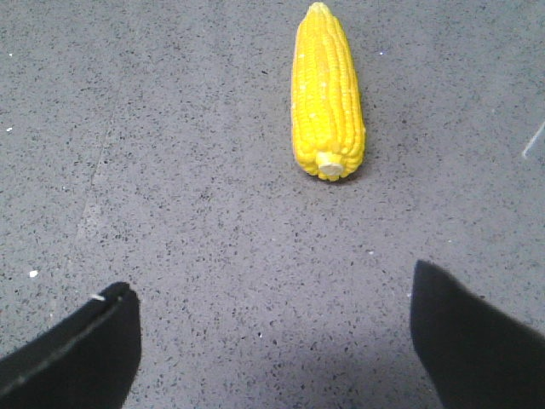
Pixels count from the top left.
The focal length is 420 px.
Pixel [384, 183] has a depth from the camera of 0.304 m.
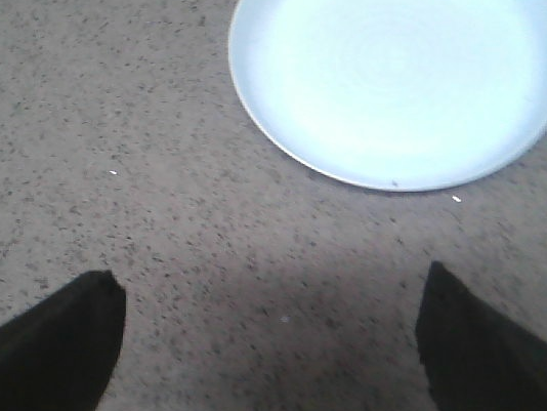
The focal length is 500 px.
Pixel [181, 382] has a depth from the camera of 0.242 m.
